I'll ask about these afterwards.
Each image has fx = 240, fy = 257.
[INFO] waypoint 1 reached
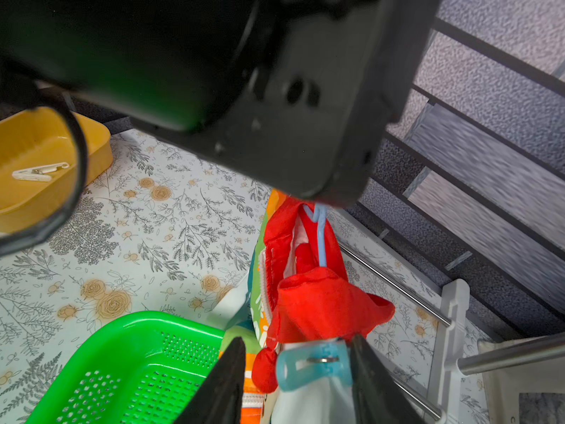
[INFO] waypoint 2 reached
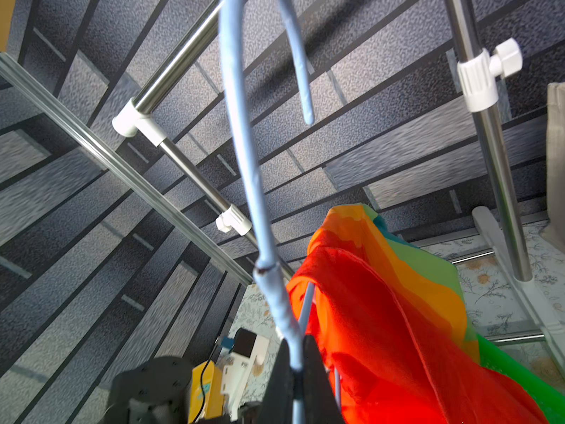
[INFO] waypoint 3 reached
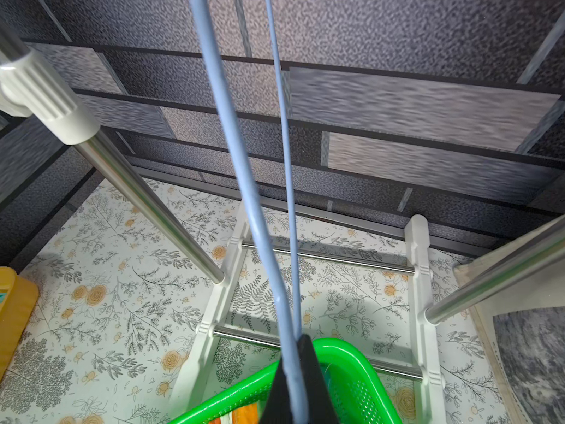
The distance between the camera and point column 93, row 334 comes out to 47 centimetres.
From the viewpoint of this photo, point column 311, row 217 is 56 centimetres away.
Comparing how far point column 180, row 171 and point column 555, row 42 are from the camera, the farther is point column 180, row 171.
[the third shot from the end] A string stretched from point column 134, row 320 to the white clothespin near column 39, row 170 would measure 39 centimetres.
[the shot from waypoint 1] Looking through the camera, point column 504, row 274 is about 46 centimetres away.
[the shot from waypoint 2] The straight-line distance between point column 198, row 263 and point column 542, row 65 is 100 centimetres.
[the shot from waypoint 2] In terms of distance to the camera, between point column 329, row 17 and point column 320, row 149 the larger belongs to point column 320, row 149.
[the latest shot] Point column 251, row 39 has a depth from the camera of 34 centimetres.
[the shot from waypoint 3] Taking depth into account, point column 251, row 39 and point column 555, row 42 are 35 centimetres apart.
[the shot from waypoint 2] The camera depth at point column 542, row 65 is 36 centimetres.
